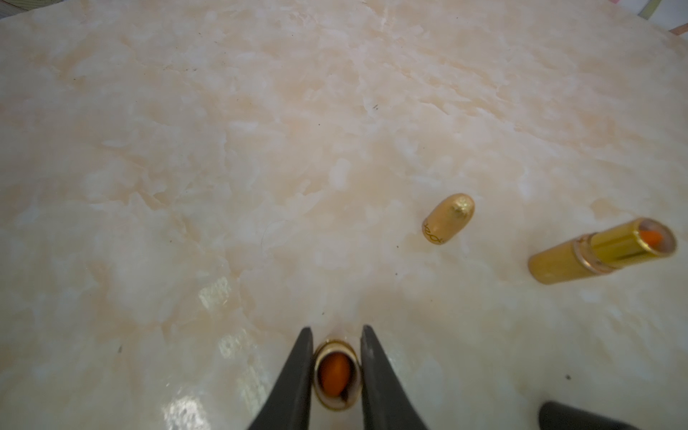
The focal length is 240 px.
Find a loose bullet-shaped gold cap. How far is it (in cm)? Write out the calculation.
Location: (450, 220)
Endpoints: (427, 239), (470, 196)
Apparent size = sqrt((470 - 427)^2 + (239 - 196)^2) = 61 px
Actual size ≈ 3.7 cm
Distance from the camera = focal length * actual size / apparent size = 240 * 3.7 / 61 = 14.6 cm
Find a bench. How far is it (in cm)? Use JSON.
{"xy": [261, 149], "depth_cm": 18.3}
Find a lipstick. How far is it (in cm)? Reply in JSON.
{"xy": [336, 371], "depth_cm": 8.5}
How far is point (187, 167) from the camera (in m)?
0.18
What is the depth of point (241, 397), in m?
0.12
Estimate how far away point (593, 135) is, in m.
0.20
